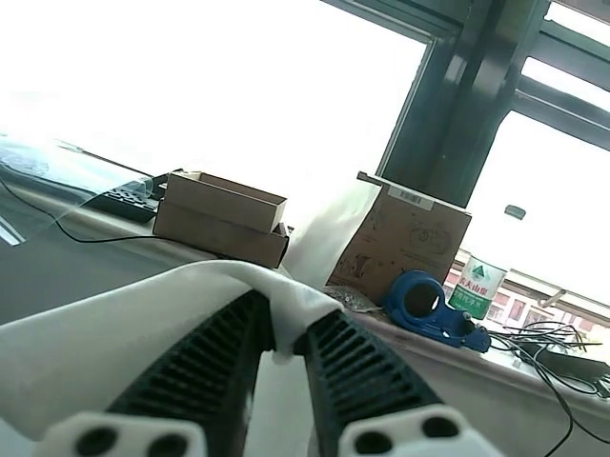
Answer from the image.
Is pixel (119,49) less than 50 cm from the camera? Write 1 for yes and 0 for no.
0
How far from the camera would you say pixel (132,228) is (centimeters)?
The depth is 60.0 cm.
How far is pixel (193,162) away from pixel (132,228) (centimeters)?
Approximately 38.2 cm.
